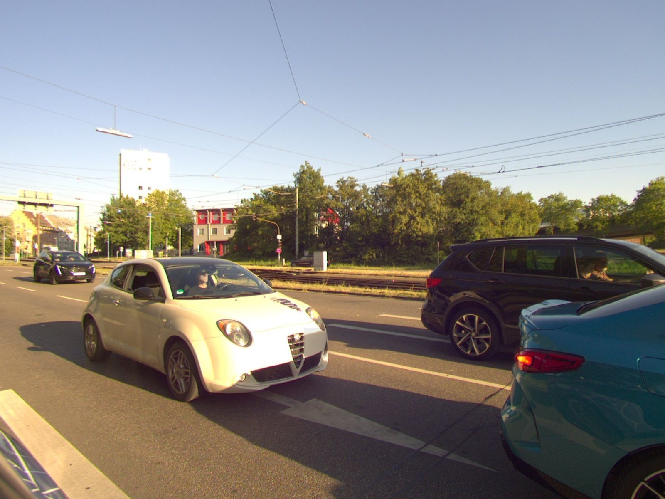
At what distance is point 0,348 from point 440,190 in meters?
46.0

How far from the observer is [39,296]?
1568 centimetres

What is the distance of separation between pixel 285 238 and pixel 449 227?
84.1ft

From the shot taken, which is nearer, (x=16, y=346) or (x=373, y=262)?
(x=16, y=346)

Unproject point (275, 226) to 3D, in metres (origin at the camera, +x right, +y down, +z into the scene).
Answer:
(-8.80, -3.54, 65.32)

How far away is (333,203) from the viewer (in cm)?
5438

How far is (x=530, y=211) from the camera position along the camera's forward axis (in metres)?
62.2

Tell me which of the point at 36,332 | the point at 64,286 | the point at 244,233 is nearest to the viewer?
the point at 36,332

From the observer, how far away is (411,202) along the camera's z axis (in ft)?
152

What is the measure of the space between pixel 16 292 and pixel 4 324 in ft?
32.5

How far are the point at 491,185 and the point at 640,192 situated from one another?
44.6 metres

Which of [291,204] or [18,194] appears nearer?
[18,194]

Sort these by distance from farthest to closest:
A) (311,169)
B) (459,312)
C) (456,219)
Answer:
(311,169) → (456,219) → (459,312)

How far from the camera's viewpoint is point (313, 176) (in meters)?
61.6

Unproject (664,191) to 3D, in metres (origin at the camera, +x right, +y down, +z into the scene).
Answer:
(57.34, -9.62, 69.61)

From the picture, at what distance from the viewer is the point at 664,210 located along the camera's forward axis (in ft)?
228

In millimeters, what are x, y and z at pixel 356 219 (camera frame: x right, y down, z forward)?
(3674, -4260, 60810)

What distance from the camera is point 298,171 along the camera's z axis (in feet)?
208

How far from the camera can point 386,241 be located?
169ft

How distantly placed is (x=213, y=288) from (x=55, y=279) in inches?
748

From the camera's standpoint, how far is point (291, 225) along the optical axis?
63545 millimetres

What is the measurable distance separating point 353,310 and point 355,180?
46919 millimetres

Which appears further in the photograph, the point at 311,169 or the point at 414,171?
the point at 311,169
